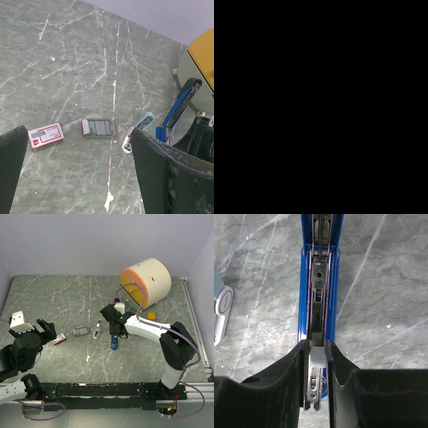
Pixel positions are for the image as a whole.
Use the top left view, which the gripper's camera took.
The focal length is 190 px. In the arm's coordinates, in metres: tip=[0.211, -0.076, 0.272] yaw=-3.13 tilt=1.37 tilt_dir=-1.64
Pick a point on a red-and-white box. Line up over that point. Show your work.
Red-and-white box: pixel (45, 135)
Spot straight below the gripper: (32, 173)
Gap right in the picture ≈ 0.015 m
Gap up in the picture ≈ 0.075 m
Picture right, in the arm's axes = (cos(yaw), sin(yaw)) = (cos(-3.13), sin(-3.13)) = (-1.000, -0.012)
Picture up, in the arm's axes = (-sin(yaw), cos(yaw)) = (0.012, -1.000)
Move = gap right * picture right + gap up * picture up = 0.015 * (-1.000, -0.012) + 0.075 * (0.012, -1.000) = (-0.014, -0.075) m
Goal = tip + move = (0.211, -0.076) + (-0.014, -0.075) = (0.197, -0.151) m
Distance to move = sqrt((-0.014)^2 + (-0.075)^2) = 0.076 m
Lined up before the move (within 0.02 m)? 0.076 >= 0.02, so no
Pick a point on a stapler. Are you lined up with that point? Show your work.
Stapler: pixel (178, 107)
Spot straight below the gripper: (32, 173)
Gap right in the picture ≈ 0.323 m
Gap up in the picture ≈ 0.166 m
Picture right, in the arm's axes = (cos(yaw), sin(yaw)) = (cos(-3.13), sin(-3.13)) = (-1.000, -0.012)
Picture up, in the arm's axes = (-sin(yaw), cos(yaw)) = (0.012, -1.000)
Move = gap right * picture right + gap up * picture up = 0.323 * (-1.000, -0.012) + 0.166 * (0.012, -1.000) = (-0.321, -0.170) m
Goal = tip + move = (0.211, -0.076) + (-0.321, -0.170) = (-0.110, -0.246) m
Distance to move = sqrt((-0.321)^2 + (-0.170)^2) = 0.363 m
Lined up (within 0.02 m)? 0.363 >= 0.02, so no
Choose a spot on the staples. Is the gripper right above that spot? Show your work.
Staples: pixel (99, 127)
Spot straight below the gripper: (32, 173)
Gap right in the picture ≈ 0.141 m
Gap up in the picture ≈ 0.112 m
Picture right, in the arm's axes = (cos(yaw), sin(yaw)) = (cos(-3.13), sin(-3.13)) = (-1.000, -0.012)
Picture up, in the arm's axes = (-sin(yaw), cos(yaw)) = (0.012, -1.000)
Move = gap right * picture right + gap up * picture up = 0.141 * (-1.000, -0.012) + 0.112 * (0.012, -1.000) = (-0.140, -0.114) m
Goal = tip + move = (0.211, -0.076) + (-0.140, -0.114) = (0.071, -0.190) m
Distance to move = sqrt((-0.140)^2 + (-0.114)^2) = 0.181 m
Lined up (within 0.02 m)? 0.181 >= 0.02, so no
